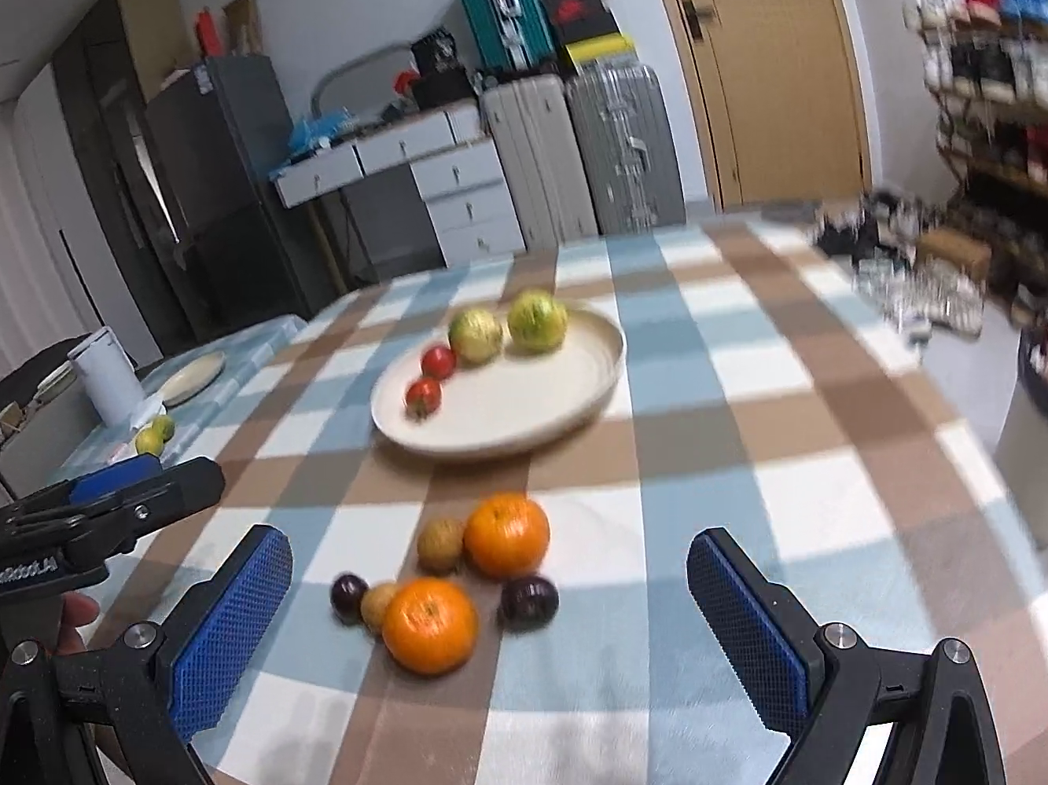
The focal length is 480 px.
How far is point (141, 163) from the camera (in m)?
1.869
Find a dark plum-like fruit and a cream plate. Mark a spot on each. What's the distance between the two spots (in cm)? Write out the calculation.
Dark plum-like fruit: pixel (530, 599), depth ≈ 19.6 cm
Cream plate: pixel (512, 404), depth ≈ 35.7 cm
Gap in the image plane ≈ 8.3 cm
Depth gap = 35.7 - 19.6 = 16.1 cm
Straight-line distance = √(gap in the image plane² + depth gap²) = √(8.3² + 16.1²) = 18.1 cm
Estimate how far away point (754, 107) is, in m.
1.708
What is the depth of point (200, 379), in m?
0.911
